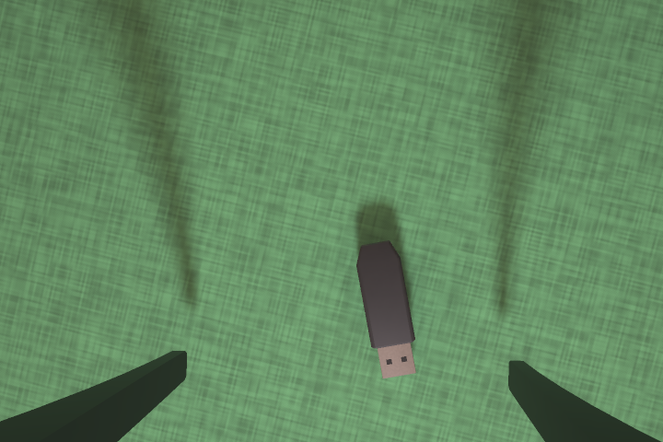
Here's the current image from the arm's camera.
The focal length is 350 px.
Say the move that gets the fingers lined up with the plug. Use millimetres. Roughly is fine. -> right 14 millimetres, then up 20 millimetres
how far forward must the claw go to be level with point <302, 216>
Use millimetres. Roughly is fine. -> 12 millimetres
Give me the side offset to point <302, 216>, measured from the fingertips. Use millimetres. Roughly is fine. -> left 17 millimetres
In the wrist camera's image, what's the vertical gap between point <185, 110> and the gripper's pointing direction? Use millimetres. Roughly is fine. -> up 91 millimetres
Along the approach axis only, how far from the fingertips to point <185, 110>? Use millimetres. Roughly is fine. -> 11 millimetres
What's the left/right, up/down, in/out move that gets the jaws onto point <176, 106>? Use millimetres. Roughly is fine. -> left 64 millimetres, then up 92 millimetres, then forward 11 millimetres
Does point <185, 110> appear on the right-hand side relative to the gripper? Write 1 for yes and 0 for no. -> 0
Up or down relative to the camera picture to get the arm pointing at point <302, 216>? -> up
